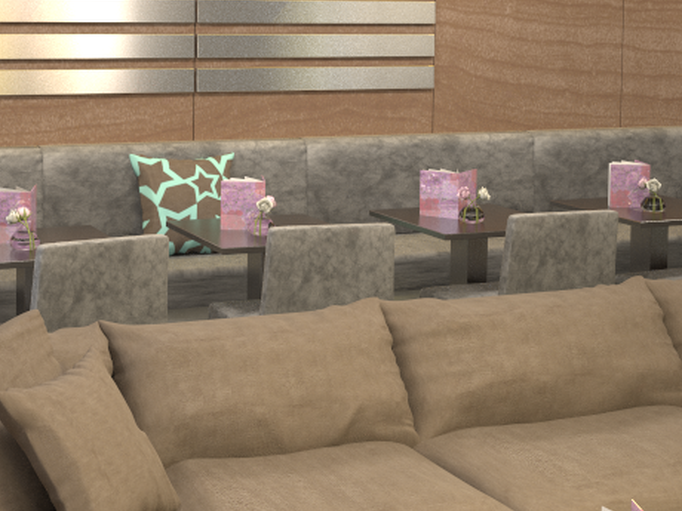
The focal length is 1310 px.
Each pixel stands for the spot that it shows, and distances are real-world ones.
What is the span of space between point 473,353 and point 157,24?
2.27 metres

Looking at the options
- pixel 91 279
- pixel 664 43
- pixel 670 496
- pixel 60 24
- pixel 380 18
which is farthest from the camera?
pixel 664 43

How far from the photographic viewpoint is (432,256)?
4993 millimetres

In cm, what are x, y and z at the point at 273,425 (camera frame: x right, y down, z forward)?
(-15, 37, 293)

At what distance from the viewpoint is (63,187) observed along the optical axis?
15.4ft

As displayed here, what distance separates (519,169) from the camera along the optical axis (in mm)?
5580

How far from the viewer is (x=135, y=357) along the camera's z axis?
9.49 feet

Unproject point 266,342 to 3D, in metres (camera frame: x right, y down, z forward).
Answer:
(-0.17, 0.19, 2.99)

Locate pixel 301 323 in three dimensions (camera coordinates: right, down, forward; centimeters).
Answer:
(-9, 15, 309)

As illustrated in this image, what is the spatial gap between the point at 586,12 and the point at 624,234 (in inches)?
40.2

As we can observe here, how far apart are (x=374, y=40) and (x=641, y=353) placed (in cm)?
230

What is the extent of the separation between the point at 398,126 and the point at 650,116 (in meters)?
1.29

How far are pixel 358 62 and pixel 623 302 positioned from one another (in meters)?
2.17

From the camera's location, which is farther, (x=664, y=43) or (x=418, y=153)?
(x=664, y=43)

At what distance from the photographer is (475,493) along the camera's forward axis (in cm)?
282

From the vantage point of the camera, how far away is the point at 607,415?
3.36 metres

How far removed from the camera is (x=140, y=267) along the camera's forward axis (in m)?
3.51

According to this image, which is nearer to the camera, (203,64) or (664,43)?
(203,64)

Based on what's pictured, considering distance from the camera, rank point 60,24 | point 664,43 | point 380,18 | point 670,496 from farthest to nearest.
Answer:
point 664,43
point 380,18
point 60,24
point 670,496

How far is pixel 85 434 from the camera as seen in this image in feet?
8.09

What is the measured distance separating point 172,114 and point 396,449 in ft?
7.60

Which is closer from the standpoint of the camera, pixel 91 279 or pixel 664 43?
pixel 91 279

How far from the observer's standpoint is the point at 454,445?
3103 mm
